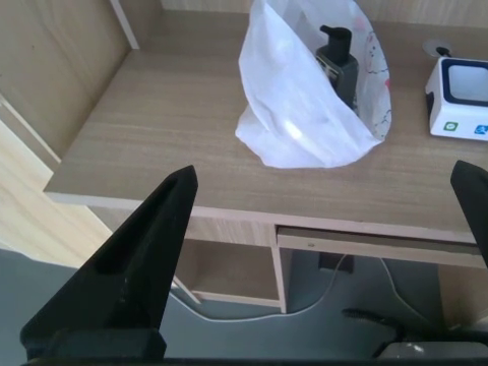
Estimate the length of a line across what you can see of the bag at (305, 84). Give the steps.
True span: about 21.1 cm
Edges: (243, 84), (387, 84)
Span in the image = 387 - 243 = 144 px
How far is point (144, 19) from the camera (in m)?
0.631
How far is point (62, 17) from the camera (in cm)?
48.6
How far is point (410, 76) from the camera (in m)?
0.585
